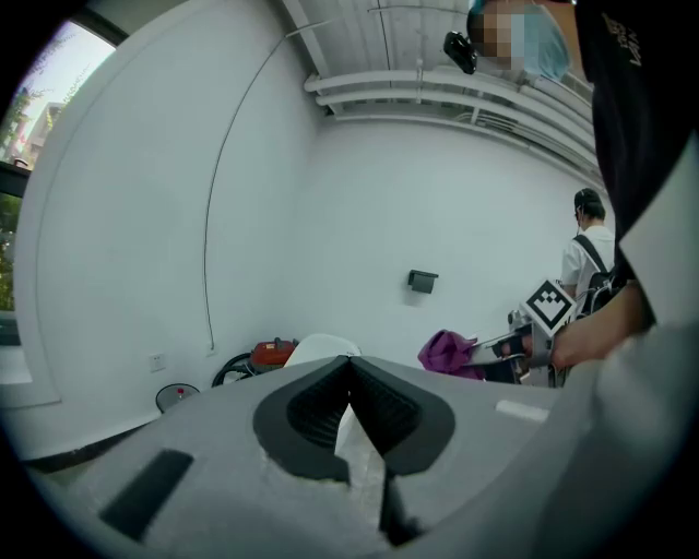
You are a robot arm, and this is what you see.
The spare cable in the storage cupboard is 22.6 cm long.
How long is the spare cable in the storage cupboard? 22.6 cm
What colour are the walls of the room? The walls are white.
how far between the black wall fixture located at (423, 281) and the spot located at (322, 345)
Report lengths in cm. Use a full sentence. A string stretched from the black wall fixture located at (423, 281) to the spot located at (322, 345) would measure 74.0cm.
Figure out whether the red-topped vacuum cleaner located at (273, 353) or the purple cloth located at (448, 353) is nearer the camera. Use a full sentence. Of the purple cloth located at (448, 353) and the red-topped vacuum cleaner located at (273, 353), the lower depth value goes to the purple cloth.
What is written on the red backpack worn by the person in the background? The backpack is black, not red.
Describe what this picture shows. A fisheye view past a gripper's black-tipped jaws shows a plain room with exposed ceiling pipes, a window on one side, and two people on the other, one of them wearing a face mask.
